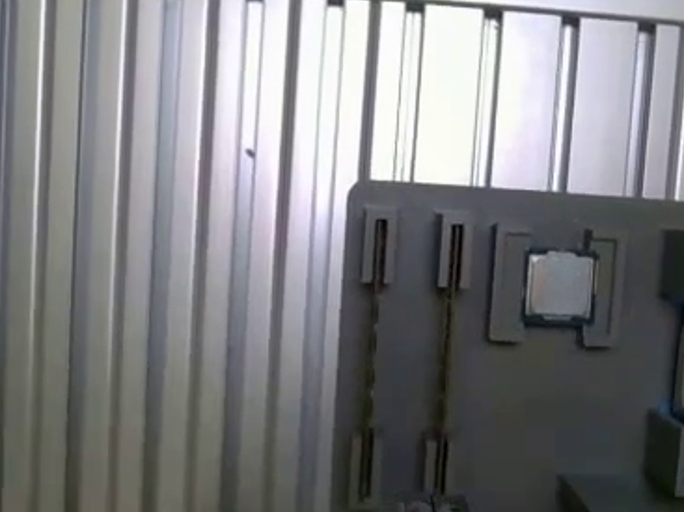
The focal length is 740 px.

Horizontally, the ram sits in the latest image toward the right.
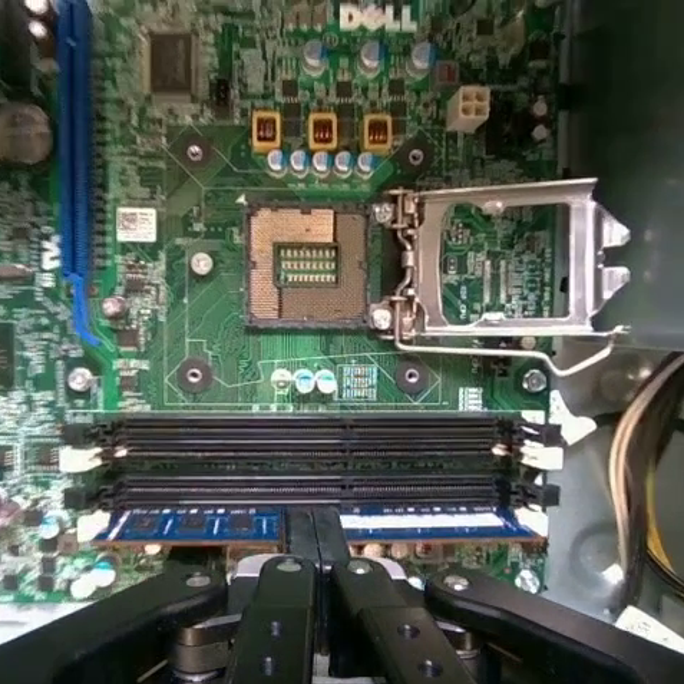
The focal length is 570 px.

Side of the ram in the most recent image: left.
